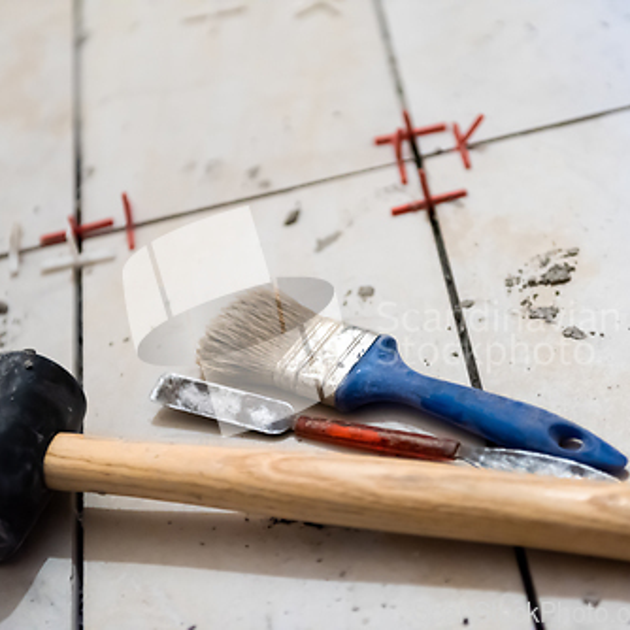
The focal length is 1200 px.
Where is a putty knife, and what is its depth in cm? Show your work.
Position in the image: (351, 431)
Opposite edges: (151, 393), (615, 480)
Apparent size = √((615 − 151)² + (480 − 393)²) = 472 px
Actual size ≈ 20.1 cm
Depth = focal length × actual size / apparent size = 1200 × 20.1 / 472 = 51.1 cm
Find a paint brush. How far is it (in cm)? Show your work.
Position in the image: (374, 378)
Opposite edges: (212, 325), (627, 461)
Apparent size = √((627 − 212)² + (461 − 325)²) = 437 px
Actual size ≈ 18.6 cm
Depth = focal length × actual size / apparent size = 1200 × 18.6 / 437 = 51.1 cm
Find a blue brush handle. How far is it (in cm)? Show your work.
Position in the image: (470, 408)
Opposite edges: (353, 370), (625, 461)
Apparent size = √((625 − 353)² + (461 − 370)²) = 287 px
Actual size ≈ 11.7 cm
Depth = focal length × actual size / apparent size = 1200 × 11.7 / 287 = 48.9 cm
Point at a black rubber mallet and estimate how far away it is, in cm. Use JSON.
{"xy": [265, 481], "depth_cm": 46.4}
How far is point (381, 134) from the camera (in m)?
0.618
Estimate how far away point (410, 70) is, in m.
0.644
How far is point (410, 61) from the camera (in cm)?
64.8
